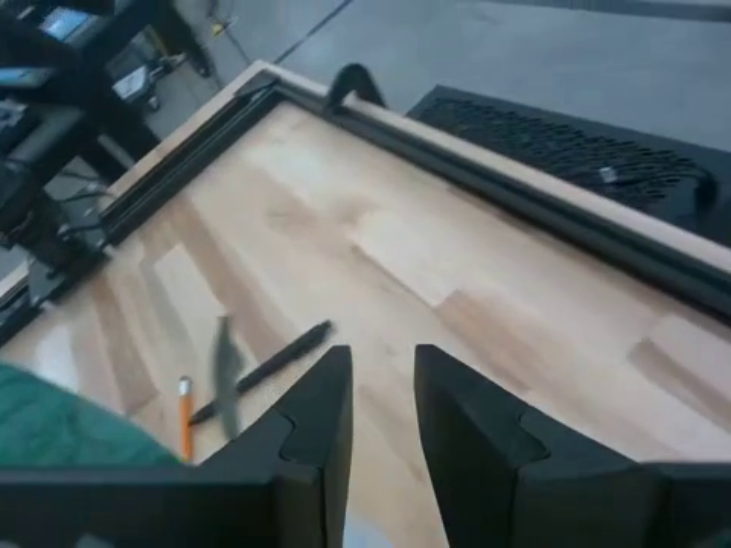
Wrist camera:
Fingertips to the pen at <280, 363>: how far? Roughly is fine. -> roughly 12 inches
